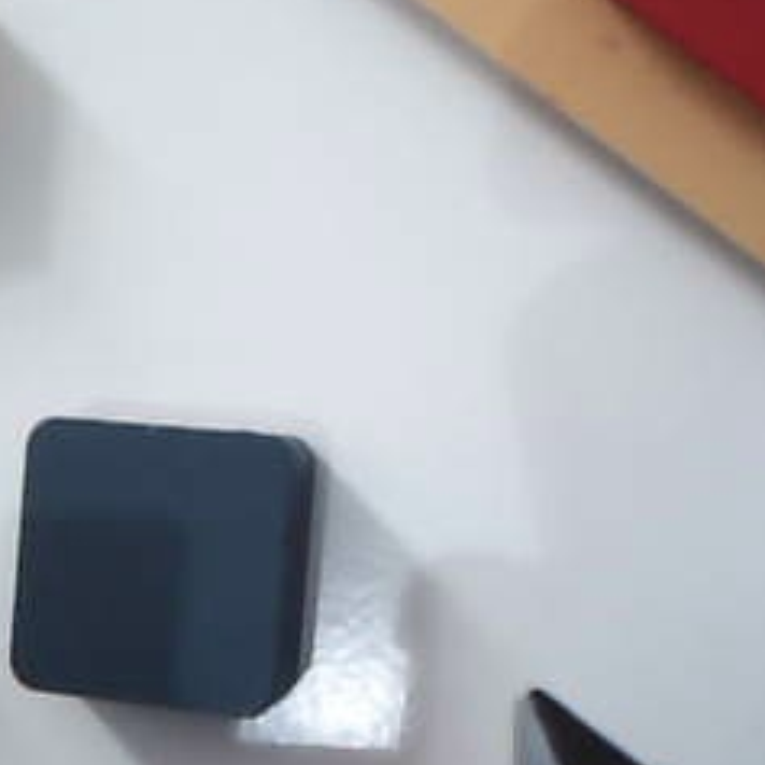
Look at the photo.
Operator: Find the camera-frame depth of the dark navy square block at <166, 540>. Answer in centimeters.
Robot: I'd say 16.1 cm.
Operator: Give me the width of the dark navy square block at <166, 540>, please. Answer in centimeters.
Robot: I'd say 3.2 cm.
